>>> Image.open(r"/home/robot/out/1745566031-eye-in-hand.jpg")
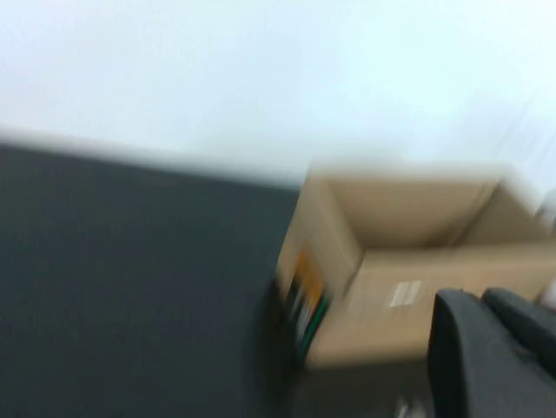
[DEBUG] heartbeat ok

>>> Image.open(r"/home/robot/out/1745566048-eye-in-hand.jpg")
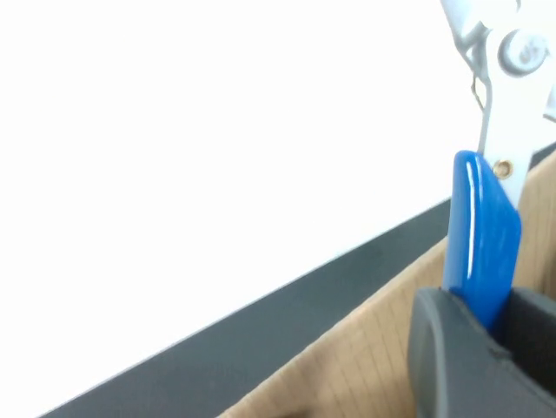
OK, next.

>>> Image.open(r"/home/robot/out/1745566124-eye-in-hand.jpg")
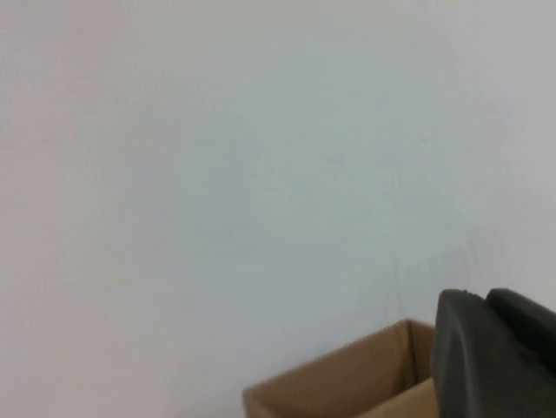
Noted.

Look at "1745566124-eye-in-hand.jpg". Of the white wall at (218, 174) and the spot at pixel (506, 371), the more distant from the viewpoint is the white wall at (218, 174).
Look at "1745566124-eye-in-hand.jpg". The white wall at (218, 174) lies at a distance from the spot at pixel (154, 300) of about 12.5 cm.
